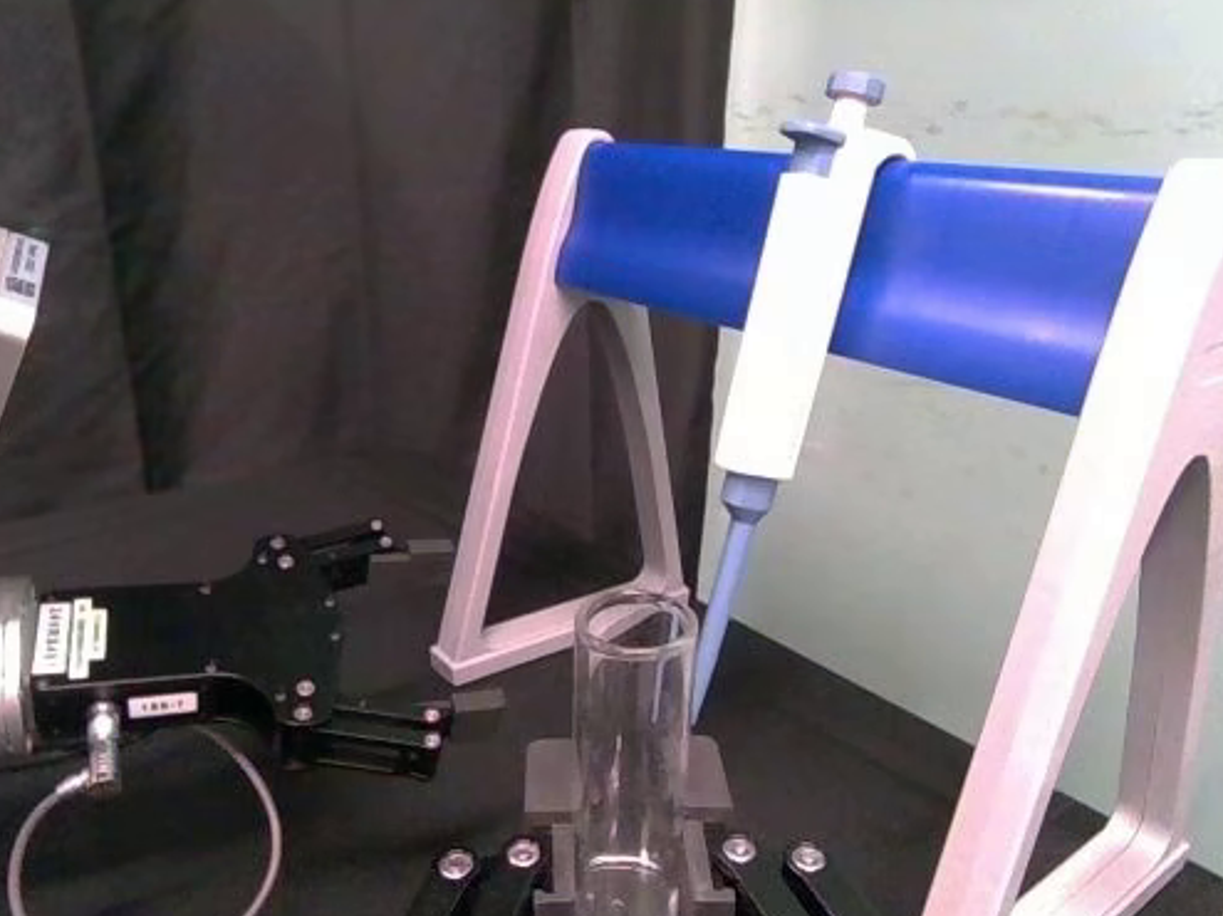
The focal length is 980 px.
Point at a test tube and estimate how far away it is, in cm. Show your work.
Position in the image: (635, 635)
Endpoints: (581, 778), (685, 783)
Apparent span = √((685 - 581)² + (783 - 778)²) = 104 px
Actual span ≈ 1.5 cm
Depth = focal length × actual span / apparent span = 980 × 1.5 / 104 = 14.1 cm
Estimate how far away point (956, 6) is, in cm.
69.9
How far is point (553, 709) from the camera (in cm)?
50.2
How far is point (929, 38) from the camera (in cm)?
71.9
